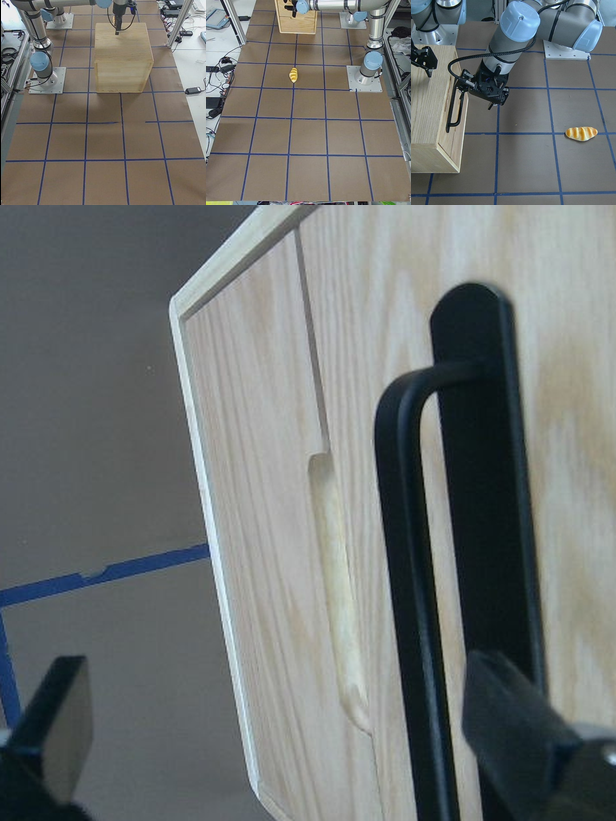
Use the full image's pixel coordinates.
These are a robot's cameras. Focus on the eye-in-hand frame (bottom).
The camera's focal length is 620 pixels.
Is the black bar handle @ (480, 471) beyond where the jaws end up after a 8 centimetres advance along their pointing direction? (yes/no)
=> no
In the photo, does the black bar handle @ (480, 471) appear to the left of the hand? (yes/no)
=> no
